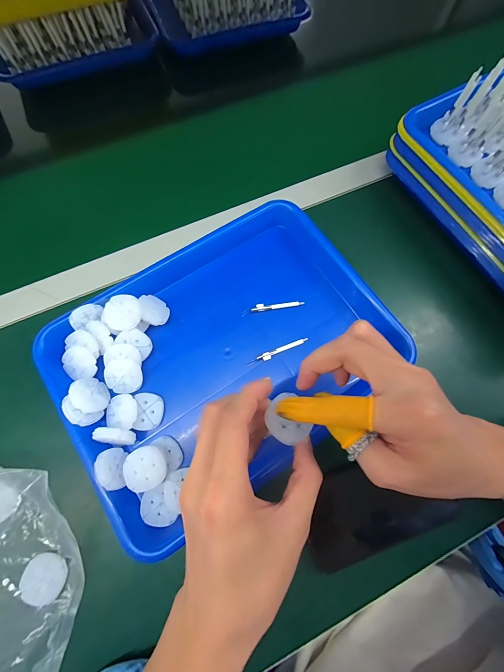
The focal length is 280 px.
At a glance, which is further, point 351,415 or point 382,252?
point 382,252

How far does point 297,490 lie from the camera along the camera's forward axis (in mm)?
189

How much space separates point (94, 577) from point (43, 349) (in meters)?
0.214

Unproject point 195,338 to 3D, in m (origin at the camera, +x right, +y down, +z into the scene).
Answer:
(-0.063, 0.003, 0.315)

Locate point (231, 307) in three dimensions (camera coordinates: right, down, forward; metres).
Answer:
(-0.024, -0.032, 0.324)

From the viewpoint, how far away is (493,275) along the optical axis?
0.320m

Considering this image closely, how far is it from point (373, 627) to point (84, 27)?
84.9 centimetres

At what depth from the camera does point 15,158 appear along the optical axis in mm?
586

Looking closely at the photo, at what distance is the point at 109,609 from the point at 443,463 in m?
0.298

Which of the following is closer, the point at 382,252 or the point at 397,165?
the point at 397,165

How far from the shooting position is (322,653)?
1.022 feet

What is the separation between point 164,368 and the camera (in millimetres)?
302

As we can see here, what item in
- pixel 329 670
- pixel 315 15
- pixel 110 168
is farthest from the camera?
pixel 315 15

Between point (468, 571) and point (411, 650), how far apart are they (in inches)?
4.50

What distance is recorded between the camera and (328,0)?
49.47 inches

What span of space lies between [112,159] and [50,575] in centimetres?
83.3

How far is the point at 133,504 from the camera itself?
257mm

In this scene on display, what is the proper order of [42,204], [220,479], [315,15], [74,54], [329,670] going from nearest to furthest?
[220,479] → [329,670] → [74,54] → [42,204] → [315,15]

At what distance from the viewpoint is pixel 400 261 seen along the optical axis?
45.5 cm

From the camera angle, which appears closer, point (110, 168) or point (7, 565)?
point (7, 565)

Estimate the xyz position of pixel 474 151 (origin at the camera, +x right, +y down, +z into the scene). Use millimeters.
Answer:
(255, -212, 325)

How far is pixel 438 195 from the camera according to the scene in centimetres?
33.0

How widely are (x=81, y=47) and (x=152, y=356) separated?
0.487m
